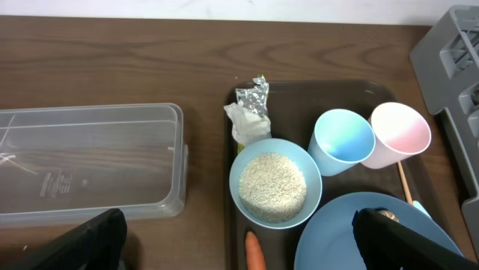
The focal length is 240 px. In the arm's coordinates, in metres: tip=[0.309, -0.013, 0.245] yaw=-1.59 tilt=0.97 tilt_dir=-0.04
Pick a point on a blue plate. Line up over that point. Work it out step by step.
Blue plate: at (326, 250)
Spot straight below the gripper: (232, 255)
Error right in the image ~ 0.122 m
Error up in the image ~ 0.006 m
Image right, in the arm's axes = (cos(yaw), sin(yaw)) = (cos(-1.59), sin(-1.59)) = (-0.019, -1.000)
Image up, in the arm's axes = (-sin(yaw), cos(yaw)) = (1.000, -0.019)
Move = error right * image right + error up * image up = 0.122 * (-0.019, -1.000) + 0.006 * (1.000, -0.019) = (0.004, -0.122) m
New position = tip + move = (0.309, -0.013) + (0.004, -0.122) = (0.313, -0.135) m
Distance to move = sqrt(0.004**2 + (-0.122)**2) = 0.122 m
Lined up already (within 0.02 m)? 0.122 >= 0.02, so no
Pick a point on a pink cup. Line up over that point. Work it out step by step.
Pink cup: at (400, 126)
Spot straight below the gripper: (232, 255)
Error right in the image ~ 0.231 m
Error up in the image ~ 0.162 m
Image right, in the arm's axes = (cos(yaw), sin(yaw)) = (cos(-1.59), sin(-1.59)) = (-0.019, -1.000)
Image up, in the arm's axes = (-sin(yaw), cos(yaw)) = (1.000, -0.019)
Move = error right * image right + error up * image up = 0.231 * (-0.019, -1.000) + 0.162 * (1.000, -0.019) = (0.158, -0.234) m
New position = tip + move = (0.309, -0.013) + (0.158, -0.234) = (0.467, -0.247) m
Distance to move = sqrt(0.158**2 + (-0.234)**2) = 0.282 m
Lined up already (within 0.02 m)? 0.282 >= 0.02, so no
